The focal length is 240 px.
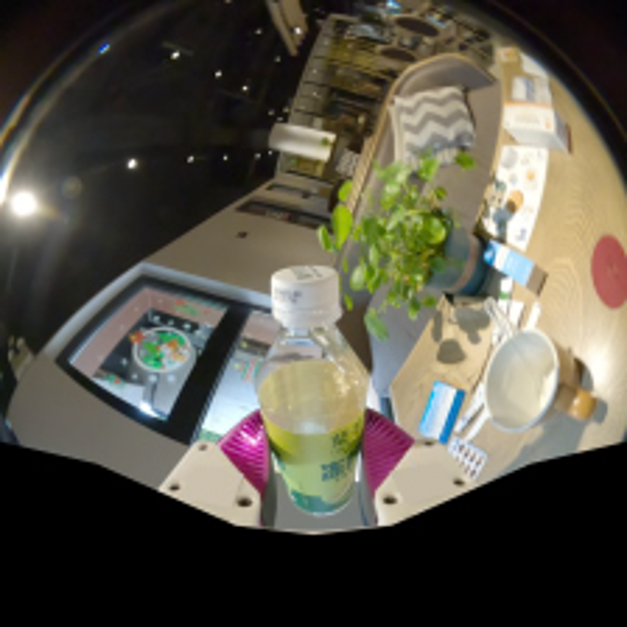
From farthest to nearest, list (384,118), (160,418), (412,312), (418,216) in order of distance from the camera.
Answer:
(384,118) > (160,418) > (412,312) > (418,216)

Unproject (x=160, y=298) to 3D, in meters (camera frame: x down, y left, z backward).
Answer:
(-0.105, 1.153, -1.567)

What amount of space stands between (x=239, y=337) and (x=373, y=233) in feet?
4.46

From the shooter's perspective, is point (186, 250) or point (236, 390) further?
point (186, 250)

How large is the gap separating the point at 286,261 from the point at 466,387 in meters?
2.21

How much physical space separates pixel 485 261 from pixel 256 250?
7.653ft

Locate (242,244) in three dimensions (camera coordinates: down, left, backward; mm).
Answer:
(-714, 774, -2453)

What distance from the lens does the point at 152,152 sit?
56.29 inches

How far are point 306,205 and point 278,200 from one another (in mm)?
577

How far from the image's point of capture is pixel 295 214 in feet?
13.55

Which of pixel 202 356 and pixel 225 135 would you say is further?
pixel 225 135

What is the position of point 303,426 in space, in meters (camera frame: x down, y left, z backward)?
(0.048, 0.005, -0.095)

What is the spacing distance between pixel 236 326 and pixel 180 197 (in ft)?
5.58

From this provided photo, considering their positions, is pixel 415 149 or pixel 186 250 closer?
pixel 415 149

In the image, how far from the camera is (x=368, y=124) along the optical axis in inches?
151.45

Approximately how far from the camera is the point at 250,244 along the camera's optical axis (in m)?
2.50

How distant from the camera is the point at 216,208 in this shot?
301.8 centimetres

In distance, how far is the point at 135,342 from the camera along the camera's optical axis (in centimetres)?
117.4

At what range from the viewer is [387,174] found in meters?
0.34

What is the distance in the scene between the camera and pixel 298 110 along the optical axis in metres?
4.36

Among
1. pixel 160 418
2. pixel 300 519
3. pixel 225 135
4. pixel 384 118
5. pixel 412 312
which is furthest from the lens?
pixel 225 135

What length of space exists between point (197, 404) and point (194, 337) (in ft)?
1.64

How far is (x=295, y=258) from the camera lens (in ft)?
8.21
